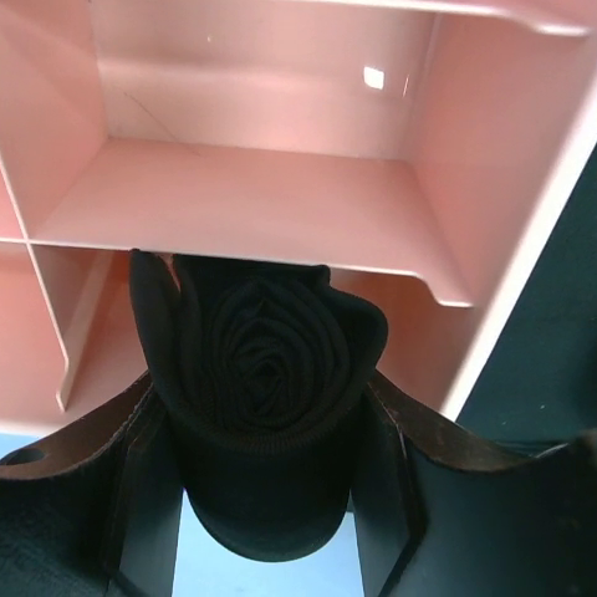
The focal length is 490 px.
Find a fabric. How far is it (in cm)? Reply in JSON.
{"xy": [261, 355], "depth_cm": 11.2}
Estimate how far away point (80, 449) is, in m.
0.07
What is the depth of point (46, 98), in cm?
12.8
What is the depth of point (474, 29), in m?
0.12
